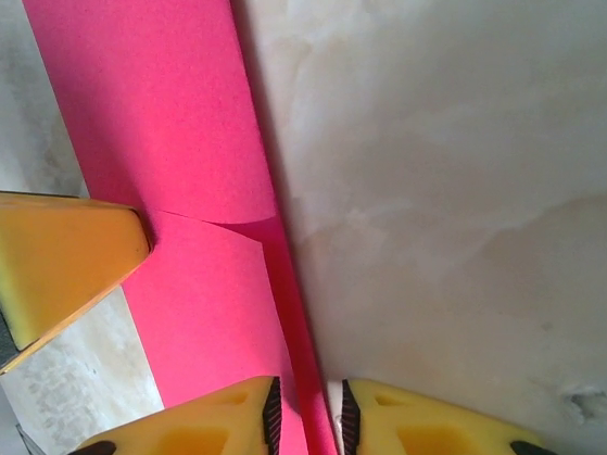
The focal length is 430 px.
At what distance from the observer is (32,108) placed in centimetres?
15.6

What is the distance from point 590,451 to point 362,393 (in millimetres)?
36

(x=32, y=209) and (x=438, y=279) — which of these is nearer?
(x=438, y=279)

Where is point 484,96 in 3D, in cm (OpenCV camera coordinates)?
(2.3, -1.7, 5.4)

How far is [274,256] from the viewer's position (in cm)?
9.1

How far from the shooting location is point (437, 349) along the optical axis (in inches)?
2.85

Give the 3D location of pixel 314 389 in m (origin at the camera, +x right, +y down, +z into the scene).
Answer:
(0.003, 0.037, 0.097)

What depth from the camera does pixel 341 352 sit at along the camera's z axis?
89 mm

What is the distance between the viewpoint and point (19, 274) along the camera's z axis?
0.098 m

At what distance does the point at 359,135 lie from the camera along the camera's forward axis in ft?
0.224

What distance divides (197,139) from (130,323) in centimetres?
9.9

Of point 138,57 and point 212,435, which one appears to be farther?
point 138,57

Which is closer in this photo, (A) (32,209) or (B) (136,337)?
(A) (32,209)

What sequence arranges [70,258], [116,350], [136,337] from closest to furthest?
[70,258] → [136,337] → [116,350]

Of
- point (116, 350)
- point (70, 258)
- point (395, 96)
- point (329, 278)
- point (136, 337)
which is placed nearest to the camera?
point (395, 96)

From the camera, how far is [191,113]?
94 mm

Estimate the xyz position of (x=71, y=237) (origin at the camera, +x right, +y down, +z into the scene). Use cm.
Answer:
(-5.8, 0.2, 10.7)

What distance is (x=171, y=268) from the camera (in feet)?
0.408

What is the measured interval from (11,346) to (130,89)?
0.222ft

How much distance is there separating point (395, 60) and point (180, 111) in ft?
0.179

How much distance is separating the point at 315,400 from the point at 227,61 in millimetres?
75

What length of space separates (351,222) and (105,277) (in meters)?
0.072

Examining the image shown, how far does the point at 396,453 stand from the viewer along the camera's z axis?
0.060 meters
